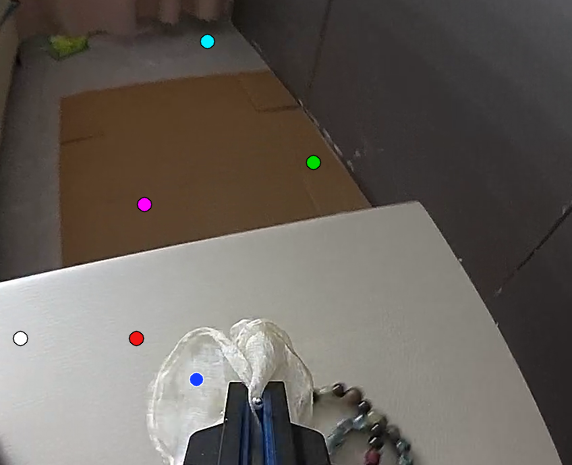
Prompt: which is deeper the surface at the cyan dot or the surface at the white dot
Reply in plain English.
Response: Ranking the surface at the cyan dot and the surface at the white dot by depth, the farther comes out as the surface at the cyan dot.

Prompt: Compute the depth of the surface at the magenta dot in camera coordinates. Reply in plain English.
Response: The image puts the surface at the magenta dot at a depth of 83.4 centimeters.

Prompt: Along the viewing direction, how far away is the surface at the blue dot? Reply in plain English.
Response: The surface at the blue dot has a depth from the camera of 12.1 centimeters.

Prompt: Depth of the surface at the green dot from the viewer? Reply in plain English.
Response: In this image, the depth of the surface at the green dot is roughly 100.3 centimeters.

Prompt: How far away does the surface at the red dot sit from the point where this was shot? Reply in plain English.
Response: The surface at the red dot has a depth from the camera of 20.7 centimeters.

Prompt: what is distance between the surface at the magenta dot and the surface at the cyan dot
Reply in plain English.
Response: The segment joining the surface at the magenta dot and the surface at the cyan dot has a length of 83.1 centimeters.

